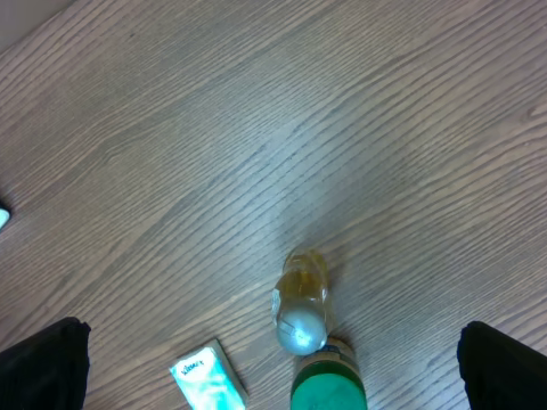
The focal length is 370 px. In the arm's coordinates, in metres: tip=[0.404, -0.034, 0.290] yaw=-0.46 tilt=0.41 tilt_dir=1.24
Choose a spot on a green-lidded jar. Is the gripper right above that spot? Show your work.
Green-lidded jar: at (327, 388)
Going straight down, the gripper lands at: (300, 231)
Gap right in the picture ≈ 0.025 m
Gap up in the picture ≈ -0.124 m
Picture right, in the arm's axes = (cos(yaw), sin(yaw)) = (cos(-0.46), sin(-0.46)) = (0.896, -0.444)
Picture up, in the arm's axes = (-sin(yaw), cos(yaw)) = (0.444, 0.896)
Move = gap right × picture right + gap up × picture up = 0.025 × (0.896, -0.444) + (-0.124) × (0.444, 0.896) = (-0.033, -0.122) m
Goal = tip + move = (0.404, -0.034) + (-0.033, -0.122) = (0.371, -0.156) m
Length of the move = √((-0.033)² + (-0.122)²) = 0.126 m
Lined up (within 0.02 m)? 0.126 ≥ 0.02, so no
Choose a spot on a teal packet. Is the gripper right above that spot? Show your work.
Teal packet: at (203, 374)
Going straight down, the gripper lands at: (300, 231)
Gap right in the picture ≈ -0.098 m
Gap up in the picture ≈ -0.146 m
Picture right, in the arm's axes = (cos(yaw), sin(yaw)) = (cos(-0.46), sin(-0.46)) = (0.896, -0.444)
Picture up, in the arm's axes = (-sin(yaw), cos(yaw)) = (0.444, 0.896)
Move = gap right × picture right + gap up × picture up = -0.098 × (0.896, -0.444) + (-0.146) × (0.444, 0.896) = (-0.153, -0.087) m
Goal = tip + move = (0.404, -0.034) + (-0.153, -0.087) = (0.251, -0.121) m
Length of the move = √((-0.153)² + (-0.087)²) = 0.176 m
Lined up (within 0.02 m)? 0.176 ≥ 0.02, so no
